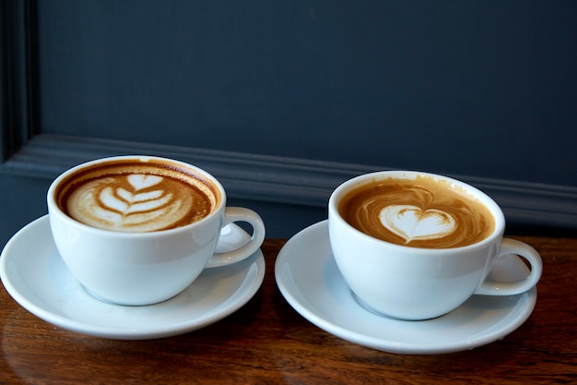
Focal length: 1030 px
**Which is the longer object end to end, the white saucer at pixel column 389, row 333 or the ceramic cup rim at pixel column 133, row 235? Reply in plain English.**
Between the ceramic cup rim at pixel column 133, row 235 and the white saucer at pixel column 389, row 333, the bigger item is the white saucer.

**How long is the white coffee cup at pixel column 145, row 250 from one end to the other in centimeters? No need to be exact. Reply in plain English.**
The length of the white coffee cup at pixel column 145, row 250 is about 11 cm.

